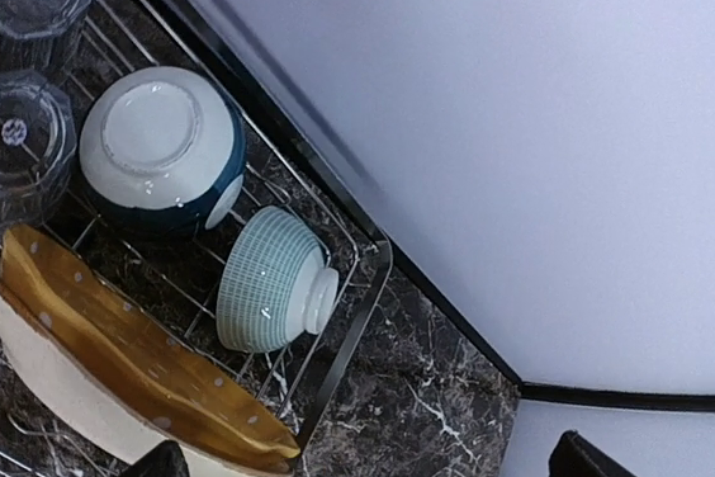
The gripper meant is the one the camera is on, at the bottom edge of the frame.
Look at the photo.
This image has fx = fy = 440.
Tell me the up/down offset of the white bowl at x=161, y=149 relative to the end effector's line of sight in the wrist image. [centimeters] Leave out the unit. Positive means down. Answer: -4.3
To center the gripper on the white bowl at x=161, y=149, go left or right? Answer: left
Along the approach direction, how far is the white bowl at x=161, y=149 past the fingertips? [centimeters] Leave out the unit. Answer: 15.1
